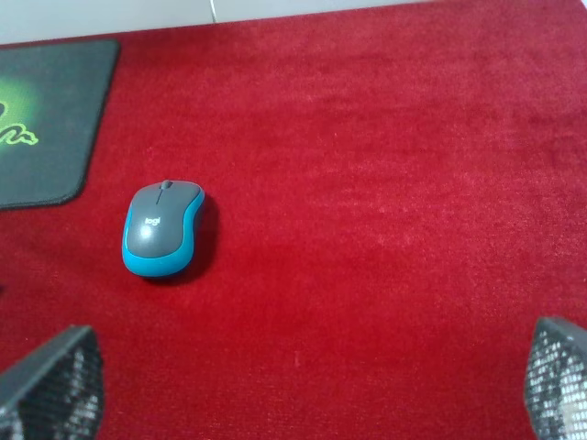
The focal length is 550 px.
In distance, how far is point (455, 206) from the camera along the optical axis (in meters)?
0.445

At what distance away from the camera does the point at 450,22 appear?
1.939 feet

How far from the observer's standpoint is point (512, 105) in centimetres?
50.6

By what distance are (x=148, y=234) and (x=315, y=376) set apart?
0.161 meters

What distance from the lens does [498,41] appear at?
0.562 meters

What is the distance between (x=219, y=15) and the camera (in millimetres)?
641

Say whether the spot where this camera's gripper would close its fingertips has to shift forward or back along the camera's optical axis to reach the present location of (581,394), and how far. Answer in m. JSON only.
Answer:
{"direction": "back", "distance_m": 0.019}

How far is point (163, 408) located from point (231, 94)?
320mm

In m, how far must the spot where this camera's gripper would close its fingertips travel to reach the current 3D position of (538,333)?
0.048

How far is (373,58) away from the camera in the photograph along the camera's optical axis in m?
0.571

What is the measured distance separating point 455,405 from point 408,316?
0.217 feet

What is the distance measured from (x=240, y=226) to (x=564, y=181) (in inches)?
10.39

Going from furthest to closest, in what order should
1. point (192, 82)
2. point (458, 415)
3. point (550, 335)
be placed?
point (192, 82) > point (458, 415) > point (550, 335)

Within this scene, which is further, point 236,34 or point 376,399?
point 236,34

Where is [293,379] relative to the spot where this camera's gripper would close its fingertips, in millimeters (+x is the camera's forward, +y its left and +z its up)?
(250, 3, -73)

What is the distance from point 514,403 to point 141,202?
30.0cm

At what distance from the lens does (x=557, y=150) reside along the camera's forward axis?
469mm

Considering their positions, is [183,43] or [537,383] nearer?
[537,383]

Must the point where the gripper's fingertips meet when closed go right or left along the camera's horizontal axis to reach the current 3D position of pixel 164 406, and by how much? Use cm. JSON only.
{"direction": "left", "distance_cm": 8.8}

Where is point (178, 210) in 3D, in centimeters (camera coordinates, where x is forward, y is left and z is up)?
(42.8, 8.7, 1.0)

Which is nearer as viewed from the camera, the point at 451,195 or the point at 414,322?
the point at 414,322

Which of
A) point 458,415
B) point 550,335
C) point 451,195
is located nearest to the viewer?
point 550,335

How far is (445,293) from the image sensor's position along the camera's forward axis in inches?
15.63

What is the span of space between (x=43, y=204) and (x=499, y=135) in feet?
1.327

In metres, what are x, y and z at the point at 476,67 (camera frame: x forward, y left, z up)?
(0.544, -0.180, 0.152)

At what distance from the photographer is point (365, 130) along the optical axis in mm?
509

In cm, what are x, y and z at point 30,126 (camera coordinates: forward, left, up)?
(55.4, 25.9, 9.7)
